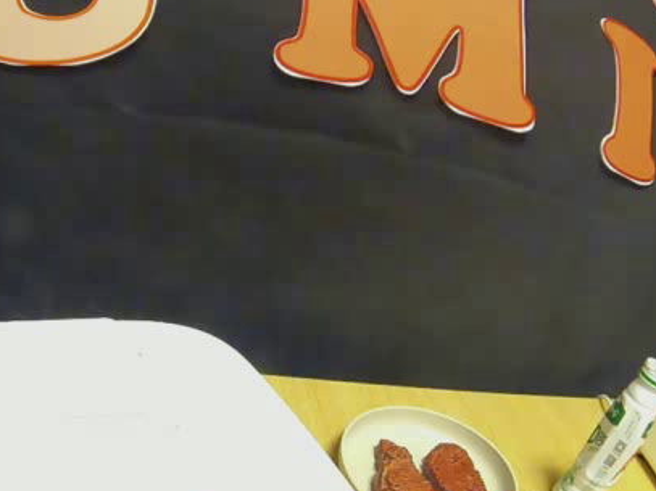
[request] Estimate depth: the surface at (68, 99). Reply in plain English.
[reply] About 524 millimetres.
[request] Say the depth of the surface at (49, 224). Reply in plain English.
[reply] The surface at (49, 224) sits about 563 millimetres away.
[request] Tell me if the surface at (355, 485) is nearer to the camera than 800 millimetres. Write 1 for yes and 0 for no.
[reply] 1
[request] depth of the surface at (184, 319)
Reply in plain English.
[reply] Somewhere near 636 millimetres.
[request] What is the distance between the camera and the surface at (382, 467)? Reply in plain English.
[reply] Approximately 494 millimetres.
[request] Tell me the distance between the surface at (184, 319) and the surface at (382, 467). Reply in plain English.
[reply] Estimated: 326 millimetres.
